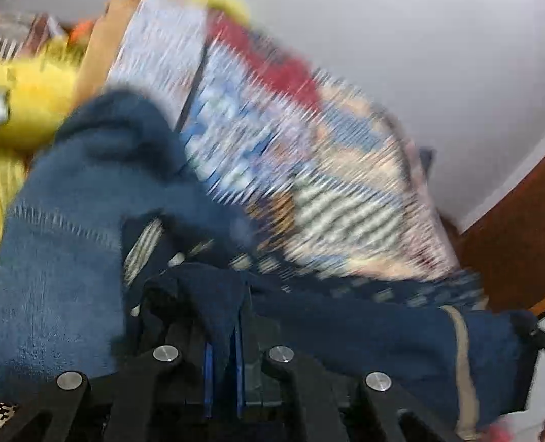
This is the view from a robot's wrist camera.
> Guess how far the point at (174, 395) is from the lens. Use m.
Close to 0.065 m.
> Is it more than 0.9 m from the camera to the point at (298, 104)?
no
> How long would a straight line from the point at (458, 142) to the point at (306, 383) be in m?
My estimate is 1.857 m.
